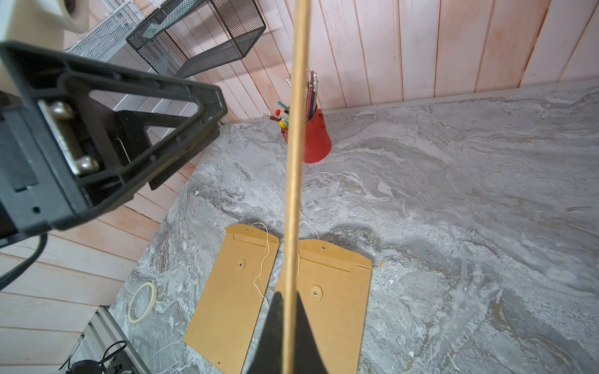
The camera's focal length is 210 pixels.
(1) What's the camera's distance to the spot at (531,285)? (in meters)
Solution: 0.267m
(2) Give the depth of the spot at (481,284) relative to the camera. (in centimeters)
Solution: 28.8cm
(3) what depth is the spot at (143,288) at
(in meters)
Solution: 0.614m
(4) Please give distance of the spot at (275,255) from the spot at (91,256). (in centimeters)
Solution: 57.3cm
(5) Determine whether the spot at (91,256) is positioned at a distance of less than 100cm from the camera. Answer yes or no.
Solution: yes
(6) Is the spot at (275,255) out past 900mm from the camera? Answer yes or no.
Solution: no
